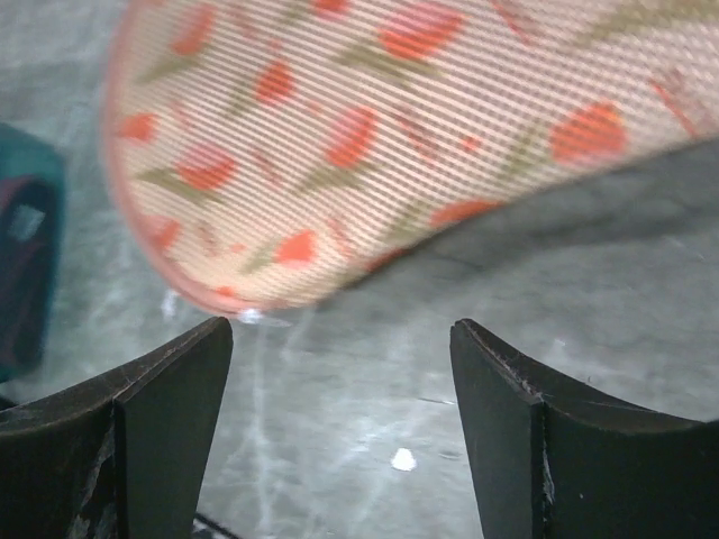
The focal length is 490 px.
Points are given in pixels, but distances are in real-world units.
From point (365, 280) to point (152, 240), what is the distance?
105 mm

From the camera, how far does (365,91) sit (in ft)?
0.581

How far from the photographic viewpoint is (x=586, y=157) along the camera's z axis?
0.144 meters

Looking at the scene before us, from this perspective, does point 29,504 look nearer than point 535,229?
Yes

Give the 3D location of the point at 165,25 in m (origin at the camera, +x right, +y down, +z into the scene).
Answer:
(-0.095, -0.120, 0.237)

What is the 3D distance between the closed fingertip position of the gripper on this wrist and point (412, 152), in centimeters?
6.6

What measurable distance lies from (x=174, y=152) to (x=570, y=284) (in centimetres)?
18.4

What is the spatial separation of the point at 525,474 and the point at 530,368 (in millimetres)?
22

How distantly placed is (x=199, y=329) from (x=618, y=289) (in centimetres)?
14.3

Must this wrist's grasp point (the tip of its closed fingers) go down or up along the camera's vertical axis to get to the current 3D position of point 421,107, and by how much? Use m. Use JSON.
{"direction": "up", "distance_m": 0.073}

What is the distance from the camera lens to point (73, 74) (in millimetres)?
386

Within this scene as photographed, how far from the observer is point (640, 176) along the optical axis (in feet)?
0.565

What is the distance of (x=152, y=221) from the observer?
23.6cm

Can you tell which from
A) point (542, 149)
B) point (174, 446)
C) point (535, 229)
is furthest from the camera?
point (535, 229)

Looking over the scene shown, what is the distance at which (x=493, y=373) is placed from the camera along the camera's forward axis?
102 millimetres

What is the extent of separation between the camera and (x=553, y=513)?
0.073 meters

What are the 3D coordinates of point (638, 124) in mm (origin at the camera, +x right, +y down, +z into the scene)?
(77, -40, 134)

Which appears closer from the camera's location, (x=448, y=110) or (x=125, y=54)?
(x=448, y=110)

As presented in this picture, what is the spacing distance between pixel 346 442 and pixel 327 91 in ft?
0.516

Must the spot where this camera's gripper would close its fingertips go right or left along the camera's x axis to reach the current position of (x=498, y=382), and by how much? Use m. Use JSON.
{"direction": "right", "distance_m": 0.034}

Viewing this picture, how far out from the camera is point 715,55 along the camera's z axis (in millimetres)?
123

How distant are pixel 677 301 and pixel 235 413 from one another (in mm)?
218

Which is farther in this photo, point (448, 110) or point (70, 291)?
point (70, 291)

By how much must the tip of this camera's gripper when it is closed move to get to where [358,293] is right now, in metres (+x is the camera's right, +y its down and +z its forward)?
(0.005, -0.007, 0.082)

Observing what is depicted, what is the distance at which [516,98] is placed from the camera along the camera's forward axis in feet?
0.489

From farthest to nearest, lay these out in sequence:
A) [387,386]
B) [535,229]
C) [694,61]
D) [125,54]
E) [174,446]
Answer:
[125,54]
[387,386]
[535,229]
[694,61]
[174,446]

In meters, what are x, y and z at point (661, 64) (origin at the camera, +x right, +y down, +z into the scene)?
(0.081, -0.055, 0.130)
